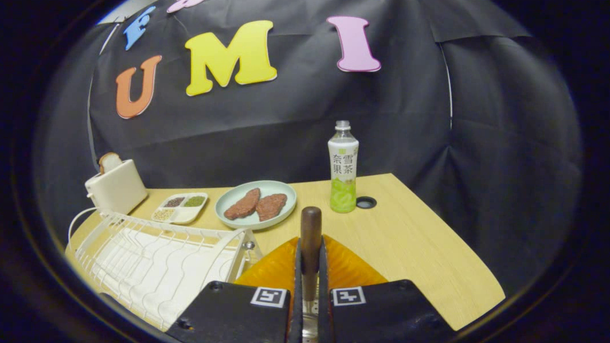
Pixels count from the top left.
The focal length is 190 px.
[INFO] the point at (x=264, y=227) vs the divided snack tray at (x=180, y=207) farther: divided snack tray at (x=180, y=207)
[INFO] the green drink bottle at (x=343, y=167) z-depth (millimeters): 352
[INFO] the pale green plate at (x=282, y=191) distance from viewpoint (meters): 0.514
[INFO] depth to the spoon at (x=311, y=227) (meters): 0.116
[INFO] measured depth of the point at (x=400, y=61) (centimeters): 50.7
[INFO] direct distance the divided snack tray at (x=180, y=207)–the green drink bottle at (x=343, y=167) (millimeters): 464
